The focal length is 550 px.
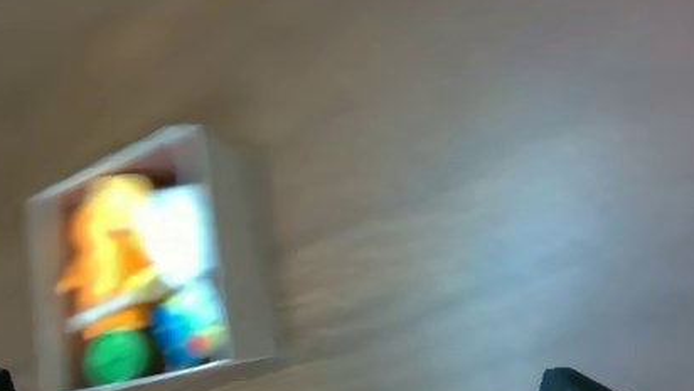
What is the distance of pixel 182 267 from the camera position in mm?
448

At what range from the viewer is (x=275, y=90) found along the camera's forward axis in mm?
505

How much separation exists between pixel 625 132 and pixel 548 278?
0.108 m

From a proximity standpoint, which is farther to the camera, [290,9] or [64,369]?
[290,9]

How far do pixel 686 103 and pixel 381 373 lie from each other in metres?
0.271

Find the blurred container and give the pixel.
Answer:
(245, 253)

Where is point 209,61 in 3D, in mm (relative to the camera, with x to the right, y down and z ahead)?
(-140, -136, 543)

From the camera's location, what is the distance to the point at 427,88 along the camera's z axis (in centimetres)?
44.5

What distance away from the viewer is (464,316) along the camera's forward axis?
0.405 m

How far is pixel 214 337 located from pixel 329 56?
0.259 meters

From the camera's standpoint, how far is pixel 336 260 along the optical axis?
1.482 feet

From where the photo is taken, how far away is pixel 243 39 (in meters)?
0.530

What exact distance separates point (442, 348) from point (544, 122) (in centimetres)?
17.6

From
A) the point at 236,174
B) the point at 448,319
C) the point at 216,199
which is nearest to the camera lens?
the point at 448,319

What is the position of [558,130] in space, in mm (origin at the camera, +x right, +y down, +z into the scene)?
(144, -45, 401)

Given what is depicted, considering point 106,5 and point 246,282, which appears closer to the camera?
point 246,282

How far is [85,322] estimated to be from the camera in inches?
18.67

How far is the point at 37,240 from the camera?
47.7cm
